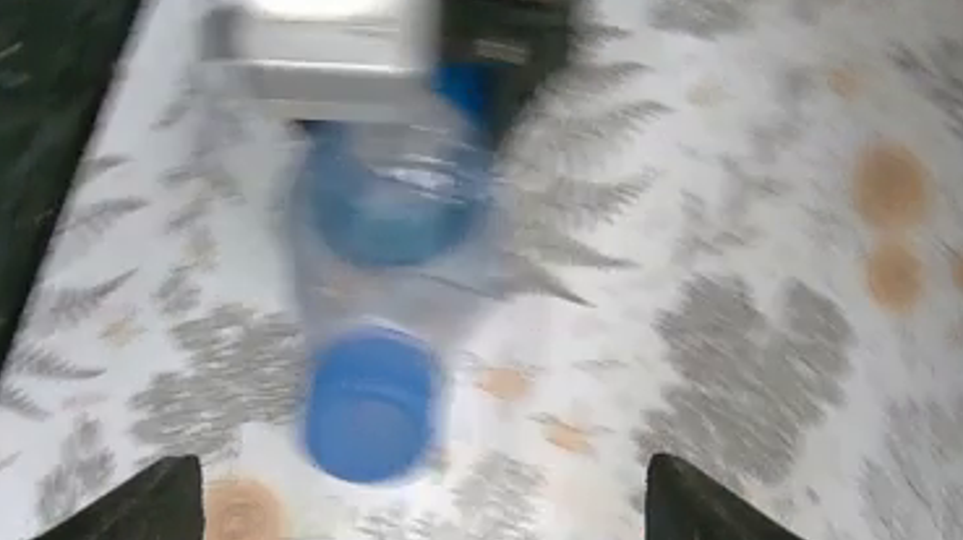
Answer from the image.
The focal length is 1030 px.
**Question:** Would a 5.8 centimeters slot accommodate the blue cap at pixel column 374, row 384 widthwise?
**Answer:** Yes.

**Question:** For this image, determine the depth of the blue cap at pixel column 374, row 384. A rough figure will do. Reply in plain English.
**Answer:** Seen from the camera, the blue cap at pixel column 374, row 384 lies at a depth of 22 centimeters.

